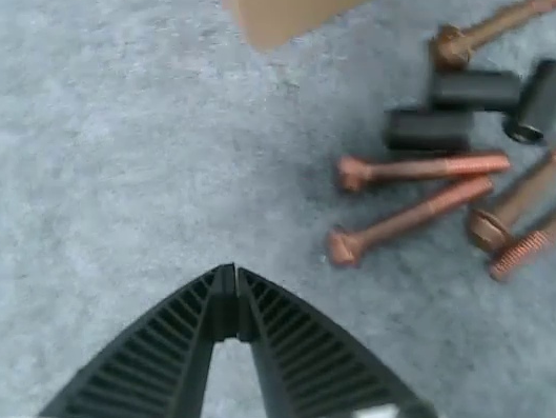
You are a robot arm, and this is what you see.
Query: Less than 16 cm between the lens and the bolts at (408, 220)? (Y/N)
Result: N
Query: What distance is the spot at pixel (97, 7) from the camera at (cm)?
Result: around 24.7 cm
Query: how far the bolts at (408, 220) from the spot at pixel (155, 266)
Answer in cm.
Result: around 11.7 cm
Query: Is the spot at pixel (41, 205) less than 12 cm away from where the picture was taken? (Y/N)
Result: N
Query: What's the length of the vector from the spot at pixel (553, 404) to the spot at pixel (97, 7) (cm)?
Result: around 28.3 cm
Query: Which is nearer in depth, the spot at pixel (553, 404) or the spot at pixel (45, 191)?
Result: the spot at pixel (553, 404)
